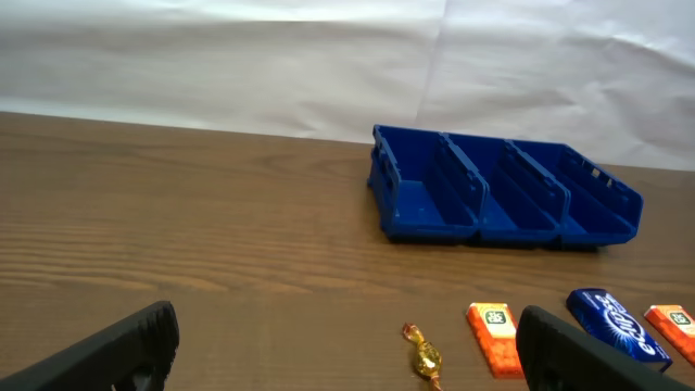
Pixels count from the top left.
Query: How far forward until the jaws are level with the blue three-bin tray near (471, 189), in cm? Leave out the unit.
Result: 29.3
Query: Does the TCP fall short of the orange box near (491, 319) after 40 cm along its heading? True or false?
Result: False
Query: How far do the fingertips need to slide left or right to match up with the orange box near (491, 319), in cm? Leave out the unit. Positive means right.
Result: 12.1
Query: Where does the blue three-bin tray near (471, 189) sit laterally compared with the fingertips, in cm? Leave out the unit. Positive means right.
Result: 12.8
